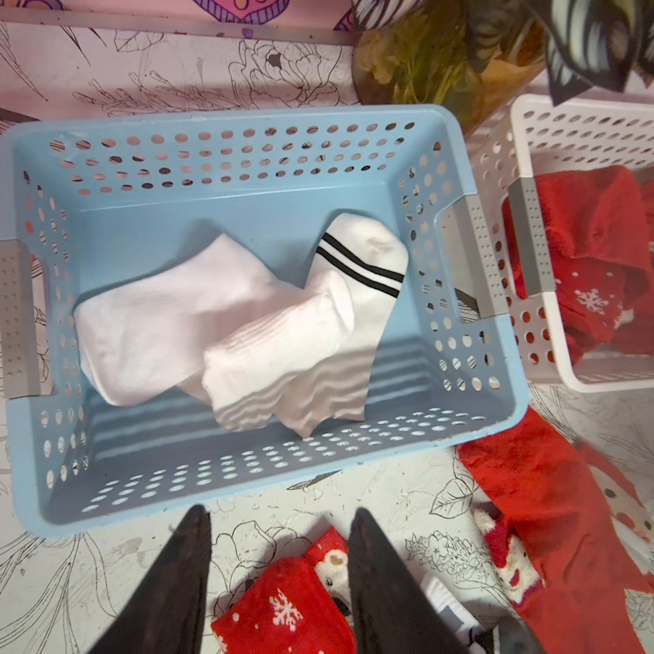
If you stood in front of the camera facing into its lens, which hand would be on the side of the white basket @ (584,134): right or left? Left
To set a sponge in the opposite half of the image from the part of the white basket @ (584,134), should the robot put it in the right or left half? Left
